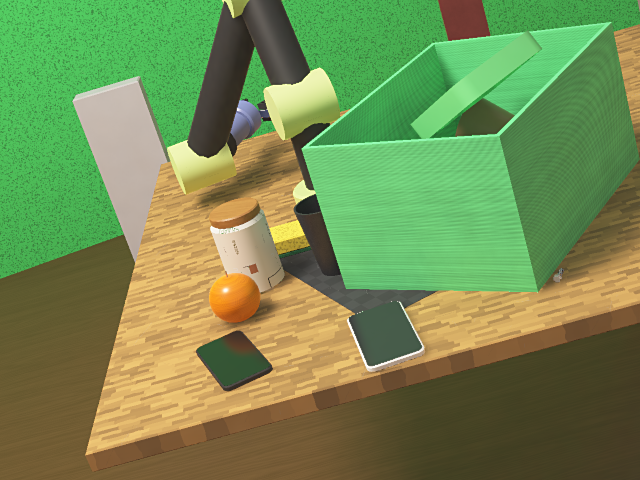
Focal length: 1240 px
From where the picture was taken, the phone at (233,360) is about 165 cm away.
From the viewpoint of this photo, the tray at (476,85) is 168 cm away.
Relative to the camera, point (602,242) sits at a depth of 167 cm.
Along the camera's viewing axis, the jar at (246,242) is 180 cm out.
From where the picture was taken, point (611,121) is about 179 cm away.
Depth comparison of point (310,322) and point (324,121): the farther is point (324,121).
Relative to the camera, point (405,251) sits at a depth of 167 cm.
